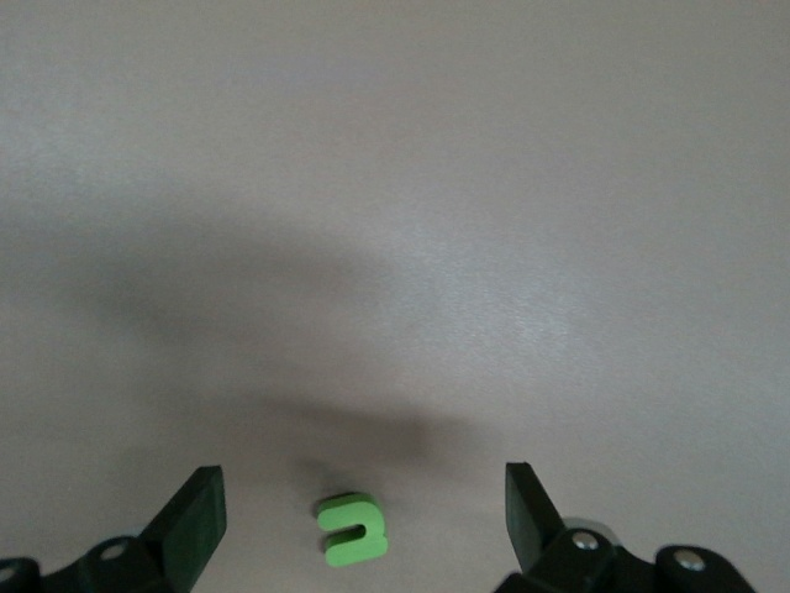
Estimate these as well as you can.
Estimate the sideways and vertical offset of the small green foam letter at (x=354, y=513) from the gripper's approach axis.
Left by 0.2 in, down by 0.9 in.
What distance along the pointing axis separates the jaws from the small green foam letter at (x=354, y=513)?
Approximately 0.5 in.
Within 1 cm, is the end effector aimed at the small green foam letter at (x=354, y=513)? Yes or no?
No.
